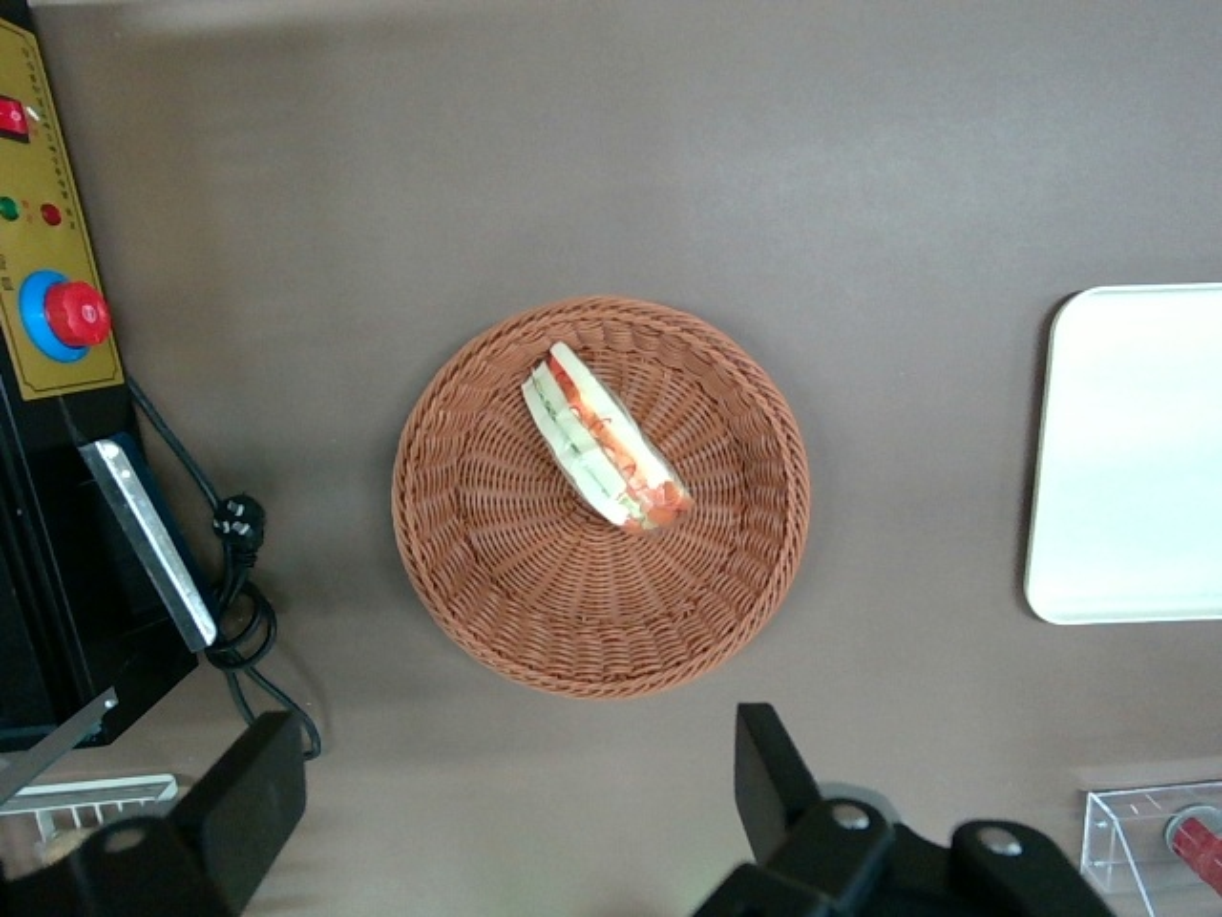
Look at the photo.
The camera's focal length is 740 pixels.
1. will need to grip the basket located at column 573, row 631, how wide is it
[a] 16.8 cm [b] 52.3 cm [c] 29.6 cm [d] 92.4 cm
[c] 29.6 cm
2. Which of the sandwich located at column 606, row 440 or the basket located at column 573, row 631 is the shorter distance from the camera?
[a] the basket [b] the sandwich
[b] the sandwich
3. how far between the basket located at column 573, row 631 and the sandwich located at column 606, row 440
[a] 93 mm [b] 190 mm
[b] 190 mm
